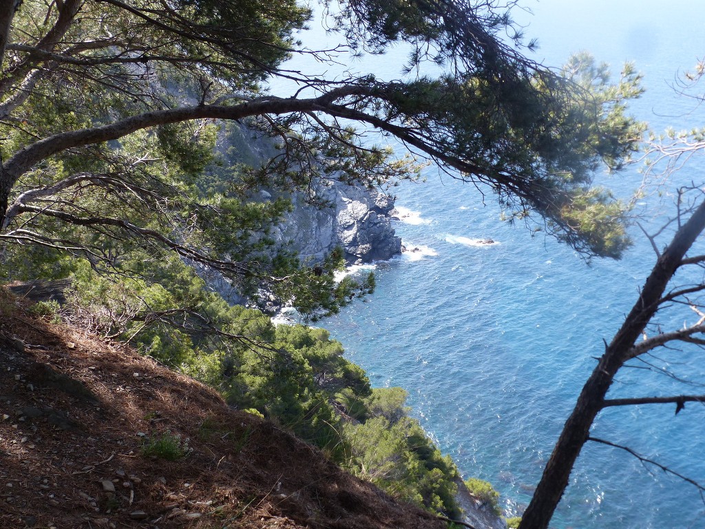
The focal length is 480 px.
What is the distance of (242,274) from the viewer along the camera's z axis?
5.83 metres

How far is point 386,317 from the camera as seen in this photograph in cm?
3522

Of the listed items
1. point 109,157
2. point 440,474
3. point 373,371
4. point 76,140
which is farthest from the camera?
point 373,371

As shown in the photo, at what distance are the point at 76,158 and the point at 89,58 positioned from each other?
6.74ft

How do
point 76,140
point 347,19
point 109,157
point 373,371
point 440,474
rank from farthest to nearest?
point 373,371 → point 440,474 → point 109,157 → point 347,19 → point 76,140

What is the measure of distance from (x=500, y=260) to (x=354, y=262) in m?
13.0

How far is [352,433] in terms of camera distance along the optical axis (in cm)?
1415

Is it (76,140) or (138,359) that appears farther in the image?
(138,359)

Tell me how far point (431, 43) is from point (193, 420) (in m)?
4.35

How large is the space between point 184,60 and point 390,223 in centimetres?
4111

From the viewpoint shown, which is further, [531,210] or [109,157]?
[109,157]

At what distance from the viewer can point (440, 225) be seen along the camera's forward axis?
47625 mm

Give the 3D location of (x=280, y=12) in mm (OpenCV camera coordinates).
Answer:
(-894, -3134, 6020)

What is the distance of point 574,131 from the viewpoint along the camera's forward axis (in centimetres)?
462

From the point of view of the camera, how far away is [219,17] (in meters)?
5.70

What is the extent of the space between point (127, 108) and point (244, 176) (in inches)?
90.0

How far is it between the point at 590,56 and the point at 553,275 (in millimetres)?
34505

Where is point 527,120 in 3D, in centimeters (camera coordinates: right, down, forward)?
(169, -140, 470)

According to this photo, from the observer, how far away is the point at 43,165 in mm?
7949

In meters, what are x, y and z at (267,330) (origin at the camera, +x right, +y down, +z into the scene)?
(-2.50, 1.96, 14.27)

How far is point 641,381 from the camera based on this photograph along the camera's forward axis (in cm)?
2569

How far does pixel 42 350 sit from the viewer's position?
4727 millimetres
